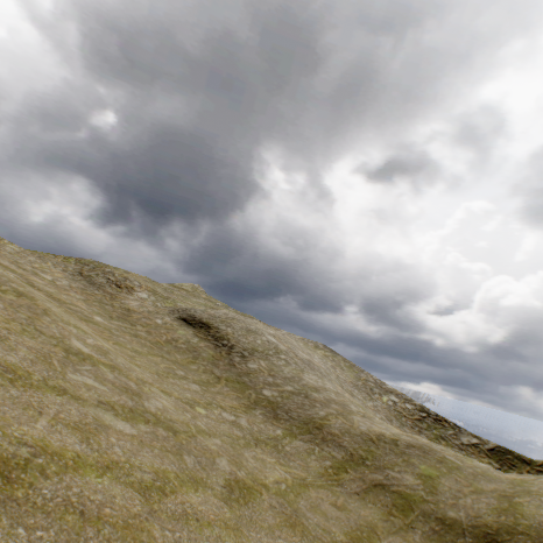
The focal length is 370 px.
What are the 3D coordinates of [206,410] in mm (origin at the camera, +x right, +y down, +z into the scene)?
(-3120, 6775, 17103)

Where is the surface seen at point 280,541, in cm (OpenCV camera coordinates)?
(24, 768, 984)

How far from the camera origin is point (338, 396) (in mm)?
26129

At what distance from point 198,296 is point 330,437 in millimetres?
47380

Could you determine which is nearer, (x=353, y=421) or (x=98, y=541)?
(x=98, y=541)

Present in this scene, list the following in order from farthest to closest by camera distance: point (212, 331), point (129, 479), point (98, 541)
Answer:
point (212, 331), point (129, 479), point (98, 541)

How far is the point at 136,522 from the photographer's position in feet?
22.9

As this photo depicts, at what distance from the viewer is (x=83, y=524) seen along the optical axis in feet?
19.9

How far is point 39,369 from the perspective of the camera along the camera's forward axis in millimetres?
10185

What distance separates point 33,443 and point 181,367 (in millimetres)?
15788

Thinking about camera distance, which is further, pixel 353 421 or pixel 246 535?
pixel 353 421

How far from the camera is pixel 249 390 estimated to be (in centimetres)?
2220

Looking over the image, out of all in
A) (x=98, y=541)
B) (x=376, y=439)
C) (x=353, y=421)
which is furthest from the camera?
(x=353, y=421)

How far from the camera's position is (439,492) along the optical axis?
15.5m

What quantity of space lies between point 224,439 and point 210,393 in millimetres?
5720

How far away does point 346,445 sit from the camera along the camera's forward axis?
18.3 metres

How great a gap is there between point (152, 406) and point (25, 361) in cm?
476

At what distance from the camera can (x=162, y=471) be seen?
31.3ft

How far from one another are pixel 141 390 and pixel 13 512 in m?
8.69

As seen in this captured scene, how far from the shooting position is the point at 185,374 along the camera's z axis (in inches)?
850

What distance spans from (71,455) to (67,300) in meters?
19.8

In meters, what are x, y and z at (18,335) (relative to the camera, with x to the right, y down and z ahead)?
(-7.95, 2.06, 11.12)

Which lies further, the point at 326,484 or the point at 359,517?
the point at 326,484
